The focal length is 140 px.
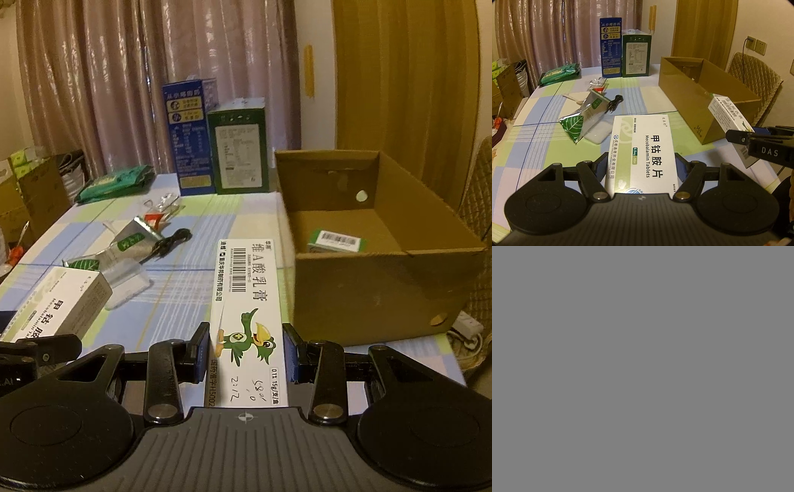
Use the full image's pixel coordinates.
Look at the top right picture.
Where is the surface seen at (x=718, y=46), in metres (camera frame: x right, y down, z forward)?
(0.548, -0.531, 0.800)

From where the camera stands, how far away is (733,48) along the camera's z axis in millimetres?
791

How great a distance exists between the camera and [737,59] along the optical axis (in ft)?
2.416

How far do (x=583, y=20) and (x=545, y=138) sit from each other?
1.392 metres

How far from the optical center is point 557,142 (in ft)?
1.083

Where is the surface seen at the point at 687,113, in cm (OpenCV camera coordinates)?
(13.5, -2.1, 39.6)

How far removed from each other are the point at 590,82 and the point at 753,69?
92.5 cm

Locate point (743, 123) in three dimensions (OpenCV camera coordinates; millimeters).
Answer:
(157, 3, 177)

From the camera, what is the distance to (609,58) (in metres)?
0.561

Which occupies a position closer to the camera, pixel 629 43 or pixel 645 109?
pixel 645 109

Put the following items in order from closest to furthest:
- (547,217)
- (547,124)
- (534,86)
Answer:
(547,217) < (547,124) < (534,86)

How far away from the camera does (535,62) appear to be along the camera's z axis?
118.4cm

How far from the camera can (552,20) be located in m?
0.963

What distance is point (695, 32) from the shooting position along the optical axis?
708 mm

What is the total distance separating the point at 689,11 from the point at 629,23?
33.04 inches

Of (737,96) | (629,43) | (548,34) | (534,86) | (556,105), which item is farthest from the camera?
(534,86)

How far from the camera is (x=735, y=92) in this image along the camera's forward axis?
416 mm

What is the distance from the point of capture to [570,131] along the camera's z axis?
0.333 metres

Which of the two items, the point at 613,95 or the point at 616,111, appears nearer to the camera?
the point at 616,111

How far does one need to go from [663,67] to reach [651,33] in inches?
29.73

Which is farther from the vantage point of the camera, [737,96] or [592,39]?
[592,39]

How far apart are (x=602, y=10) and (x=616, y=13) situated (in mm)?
146

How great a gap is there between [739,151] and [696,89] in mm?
208
